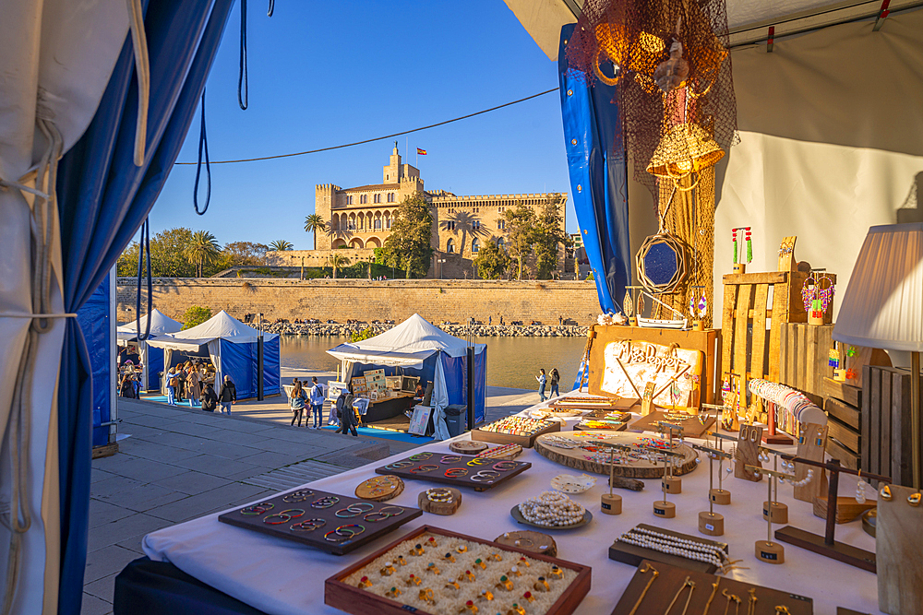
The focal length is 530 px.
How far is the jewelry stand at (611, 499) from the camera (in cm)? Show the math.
Endpoints: (611, 447), (611, 514)
Actual span ≈ 23.2 cm
Apparent span = 514 − 447 = 67 px
Depth = focal length × actual span / apparent span = 530 × 23.2 / 67 = 183.5 cm
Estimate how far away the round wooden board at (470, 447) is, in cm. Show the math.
Endpoints: (449, 444), (488, 448)
Actual span ≈ 18.5 cm
Apparent span = √((488 − 449)² + (448 − 444)²) = 39 px
Depth = focal length × actual span / apparent span = 530 × 18.5 / 39 = 251.4 cm
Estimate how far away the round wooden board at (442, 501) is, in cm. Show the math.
Endpoints: (418, 502), (461, 500)
Actual span ≈ 14.6 cm
Apparent span = √((461 − 418)² + (502 − 500)²) = 43 px
Depth = focal length × actual span / apparent span = 530 × 14.6 / 43 = 180.0 cm
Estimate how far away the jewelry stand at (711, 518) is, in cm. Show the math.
Endpoints: (710, 448), (716, 536)
Actual span ≈ 27.1 cm
Apparent span = √((716 − 710)² + (536 − 448)²) = 88 px
Depth = focal length × actual span / apparent span = 530 × 27.1 / 88 = 163.2 cm
